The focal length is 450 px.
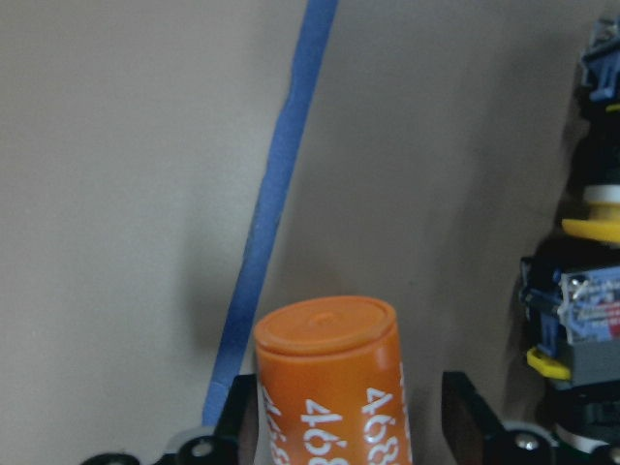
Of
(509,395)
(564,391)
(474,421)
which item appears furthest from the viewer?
(509,395)

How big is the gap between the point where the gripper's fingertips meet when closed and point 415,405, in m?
0.034

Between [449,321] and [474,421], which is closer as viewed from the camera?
[474,421]

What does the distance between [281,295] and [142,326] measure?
53 mm

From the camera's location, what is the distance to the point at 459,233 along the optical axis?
16.8 cm

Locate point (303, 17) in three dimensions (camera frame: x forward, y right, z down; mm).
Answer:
(155, -3, -75)

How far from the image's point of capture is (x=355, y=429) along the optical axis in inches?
5.03

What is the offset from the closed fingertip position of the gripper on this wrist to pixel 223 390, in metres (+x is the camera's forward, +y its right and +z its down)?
(0.013, -0.047, 0.003)

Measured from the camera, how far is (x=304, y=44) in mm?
156

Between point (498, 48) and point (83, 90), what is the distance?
146mm

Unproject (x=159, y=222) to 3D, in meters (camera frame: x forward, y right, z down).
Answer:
(0.163, -0.056, -0.004)

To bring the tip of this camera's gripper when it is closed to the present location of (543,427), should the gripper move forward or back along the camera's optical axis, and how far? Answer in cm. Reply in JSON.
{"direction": "forward", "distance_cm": 2.0}

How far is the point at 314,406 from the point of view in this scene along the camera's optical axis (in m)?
0.127

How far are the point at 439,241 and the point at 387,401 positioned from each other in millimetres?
64

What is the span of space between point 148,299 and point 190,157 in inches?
2.17

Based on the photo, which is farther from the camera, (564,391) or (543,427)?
(543,427)

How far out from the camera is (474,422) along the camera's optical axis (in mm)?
122

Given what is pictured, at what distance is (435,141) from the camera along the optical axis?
16.3cm

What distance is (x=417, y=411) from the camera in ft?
0.582

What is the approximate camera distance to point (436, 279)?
170mm

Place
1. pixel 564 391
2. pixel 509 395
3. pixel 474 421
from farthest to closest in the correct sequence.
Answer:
pixel 509 395 > pixel 564 391 > pixel 474 421

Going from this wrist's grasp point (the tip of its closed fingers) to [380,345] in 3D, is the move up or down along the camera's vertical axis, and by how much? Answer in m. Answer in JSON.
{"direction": "up", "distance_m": 0.025}

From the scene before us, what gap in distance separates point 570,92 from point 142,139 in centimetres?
15.4

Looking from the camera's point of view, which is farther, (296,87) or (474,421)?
(296,87)

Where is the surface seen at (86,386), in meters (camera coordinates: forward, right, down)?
(0.171, -0.086, 0.058)

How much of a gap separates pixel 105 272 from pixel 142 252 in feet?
0.053

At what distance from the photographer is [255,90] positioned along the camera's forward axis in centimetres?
15.8
